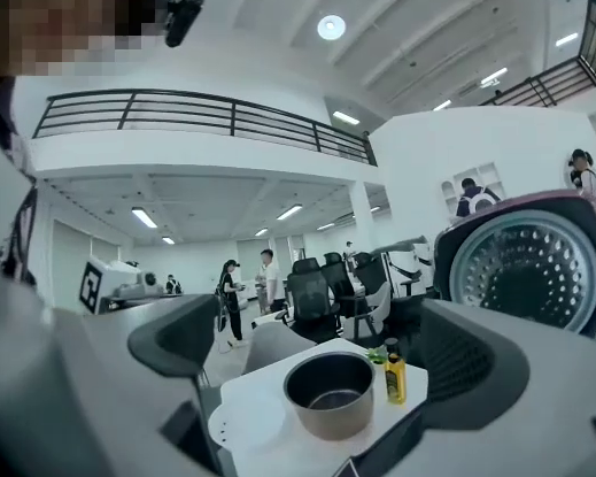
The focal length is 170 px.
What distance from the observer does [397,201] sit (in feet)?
10.38

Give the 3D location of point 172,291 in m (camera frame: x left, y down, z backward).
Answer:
(4.328, 1.888, -5.373)

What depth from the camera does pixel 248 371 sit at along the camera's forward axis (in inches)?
34.97

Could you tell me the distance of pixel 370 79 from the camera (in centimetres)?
391.0

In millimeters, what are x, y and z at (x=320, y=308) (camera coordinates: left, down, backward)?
(-258, 829, -1983)

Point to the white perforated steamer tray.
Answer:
[237,425]

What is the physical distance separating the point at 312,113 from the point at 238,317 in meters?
4.45

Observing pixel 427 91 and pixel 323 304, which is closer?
pixel 323 304

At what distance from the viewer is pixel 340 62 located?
140.80 inches

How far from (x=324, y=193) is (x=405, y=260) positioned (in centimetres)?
260.3

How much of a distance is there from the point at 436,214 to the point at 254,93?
3997mm

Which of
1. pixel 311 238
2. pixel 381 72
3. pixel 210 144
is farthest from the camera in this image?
pixel 311 238

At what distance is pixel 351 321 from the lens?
167.4cm

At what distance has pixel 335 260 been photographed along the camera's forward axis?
2448 mm

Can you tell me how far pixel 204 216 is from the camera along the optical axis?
4.22m

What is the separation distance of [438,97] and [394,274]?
24.958 ft

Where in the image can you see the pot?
(330,395)

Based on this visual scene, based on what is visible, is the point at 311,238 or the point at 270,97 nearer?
the point at 270,97

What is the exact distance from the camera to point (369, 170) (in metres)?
3.24
